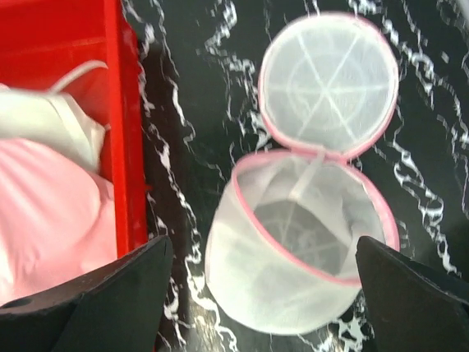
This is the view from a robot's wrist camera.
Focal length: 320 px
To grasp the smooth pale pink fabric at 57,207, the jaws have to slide left.
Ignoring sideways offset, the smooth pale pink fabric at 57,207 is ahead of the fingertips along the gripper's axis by 13 cm.
